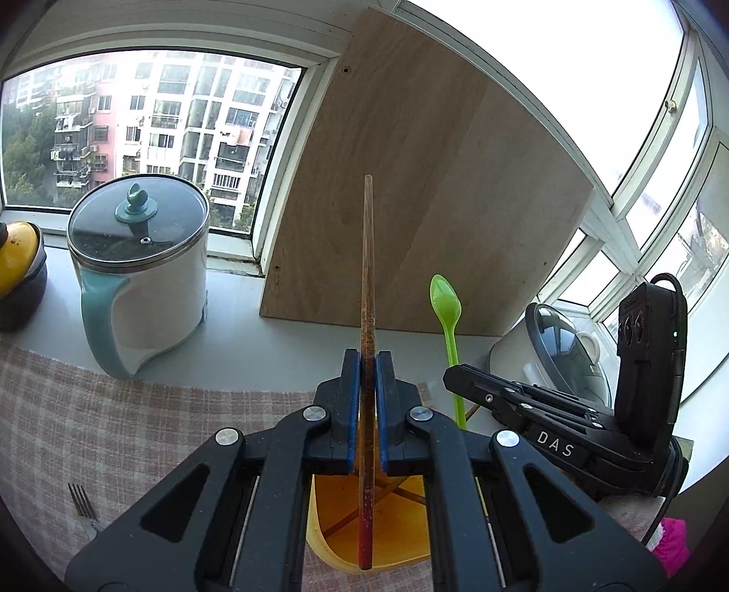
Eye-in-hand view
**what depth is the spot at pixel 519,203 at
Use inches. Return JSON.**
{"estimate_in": 15.0}

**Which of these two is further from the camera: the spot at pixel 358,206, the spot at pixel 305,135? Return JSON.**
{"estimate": "spot at pixel 358,206"}

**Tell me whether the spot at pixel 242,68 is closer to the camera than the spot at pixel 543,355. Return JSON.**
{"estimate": true}

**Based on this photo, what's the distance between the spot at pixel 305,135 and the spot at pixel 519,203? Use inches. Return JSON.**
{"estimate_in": 13.0}

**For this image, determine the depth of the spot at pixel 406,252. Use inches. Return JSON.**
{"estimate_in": 14.9}

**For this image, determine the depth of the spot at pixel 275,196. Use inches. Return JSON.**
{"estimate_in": 14.2}

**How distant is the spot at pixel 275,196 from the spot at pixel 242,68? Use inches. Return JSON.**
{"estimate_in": 7.6}

